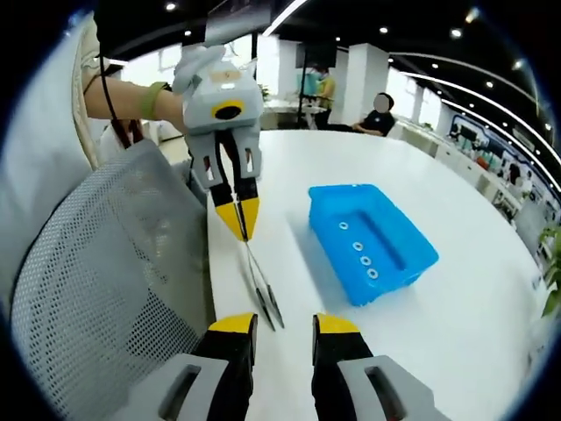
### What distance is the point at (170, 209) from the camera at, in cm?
The camera is 22 cm from the point at (170, 209).

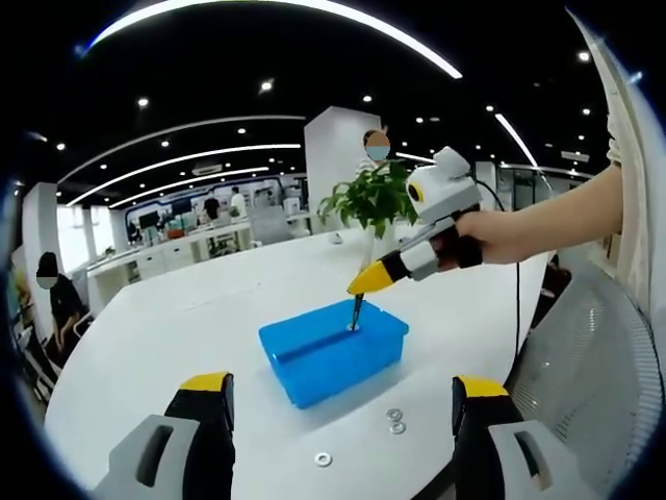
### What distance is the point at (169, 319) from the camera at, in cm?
The camera is 41 cm from the point at (169, 319).

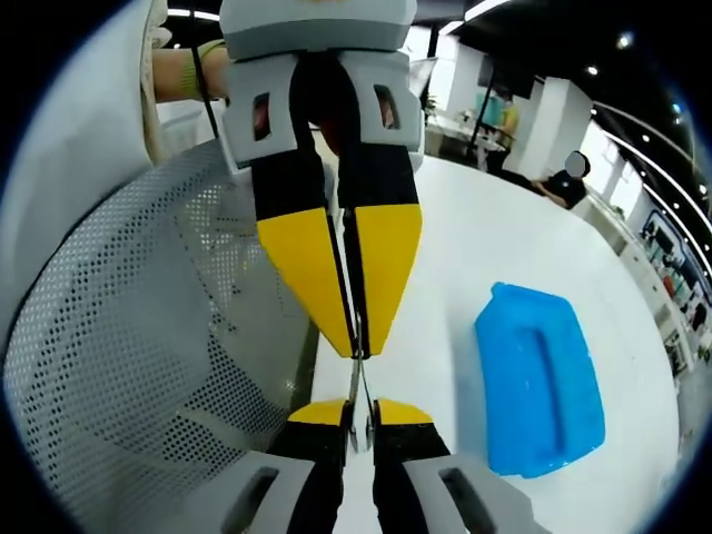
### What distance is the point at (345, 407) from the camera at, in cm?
The camera is 9 cm from the point at (345, 407).

